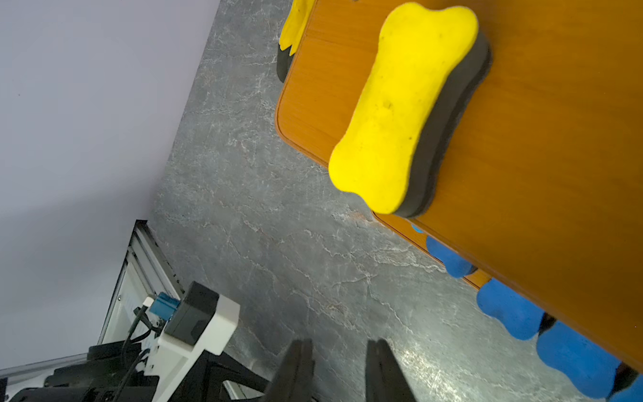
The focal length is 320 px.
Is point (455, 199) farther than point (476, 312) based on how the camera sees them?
No

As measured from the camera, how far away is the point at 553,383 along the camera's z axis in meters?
0.206

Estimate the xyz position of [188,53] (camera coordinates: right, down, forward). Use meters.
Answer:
(-0.237, -0.248, 0.570)

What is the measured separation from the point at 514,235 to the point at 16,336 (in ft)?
2.694

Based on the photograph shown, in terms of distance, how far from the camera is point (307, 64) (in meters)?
0.178

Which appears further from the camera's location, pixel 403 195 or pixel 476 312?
pixel 476 312

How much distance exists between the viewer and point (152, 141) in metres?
0.601

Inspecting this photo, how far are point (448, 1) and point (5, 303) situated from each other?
0.783 m

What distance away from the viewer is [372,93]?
11.9cm

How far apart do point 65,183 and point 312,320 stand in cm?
49.3

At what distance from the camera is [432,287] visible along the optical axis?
0.859 feet

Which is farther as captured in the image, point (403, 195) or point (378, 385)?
point (403, 195)

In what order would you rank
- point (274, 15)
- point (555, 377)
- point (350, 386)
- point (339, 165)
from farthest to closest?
point (274, 15)
point (350, 386)
point (555, 377)
point (339, 165)

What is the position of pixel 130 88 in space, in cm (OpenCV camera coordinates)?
(-32.1, -17.9, 54.6)

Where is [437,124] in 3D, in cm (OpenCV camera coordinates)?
(4.1, -2.5, 11.0)

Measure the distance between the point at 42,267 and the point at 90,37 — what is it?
379 mm

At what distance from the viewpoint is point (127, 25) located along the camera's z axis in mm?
508

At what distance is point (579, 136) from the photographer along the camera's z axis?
9.4 centimetres

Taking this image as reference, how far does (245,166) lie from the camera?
0.448 m

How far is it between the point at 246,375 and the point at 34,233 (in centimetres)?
48.1

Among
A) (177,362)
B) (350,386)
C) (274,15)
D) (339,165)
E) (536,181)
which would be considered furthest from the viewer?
(274,15)

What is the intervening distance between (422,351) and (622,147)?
216mm

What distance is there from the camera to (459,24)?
101 mm
